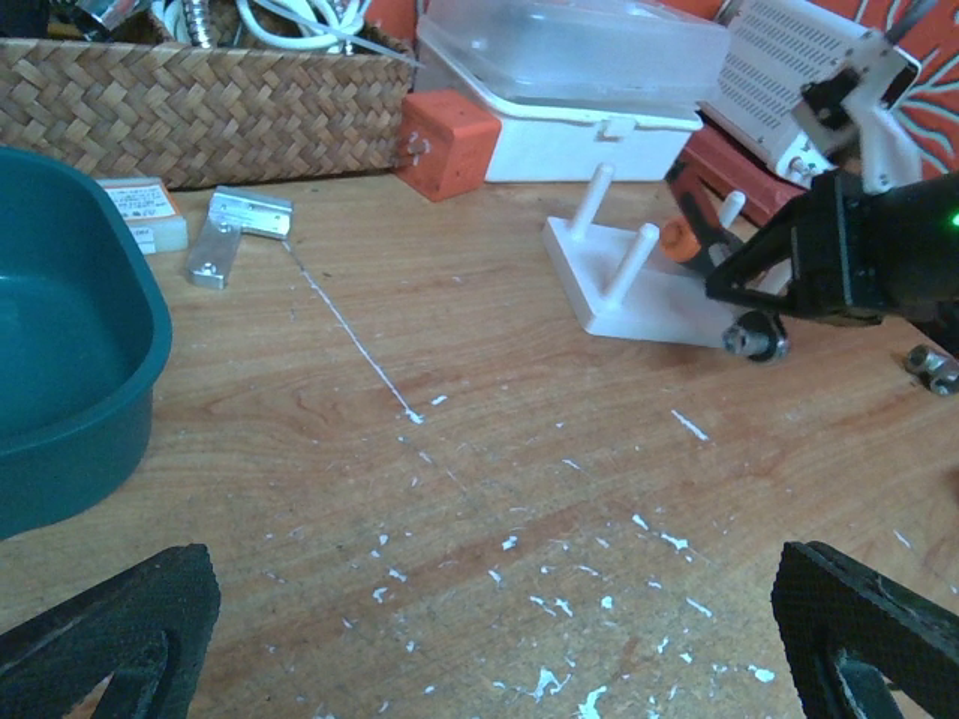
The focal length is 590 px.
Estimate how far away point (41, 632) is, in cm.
6.4
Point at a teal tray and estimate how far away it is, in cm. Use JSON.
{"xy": [84, 318], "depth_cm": 26.7}
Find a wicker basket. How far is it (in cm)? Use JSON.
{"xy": [188, 116], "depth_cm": 32.3}
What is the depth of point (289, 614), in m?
0.211
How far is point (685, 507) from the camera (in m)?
0.308
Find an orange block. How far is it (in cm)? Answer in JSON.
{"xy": [447, 135], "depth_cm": 41.4}
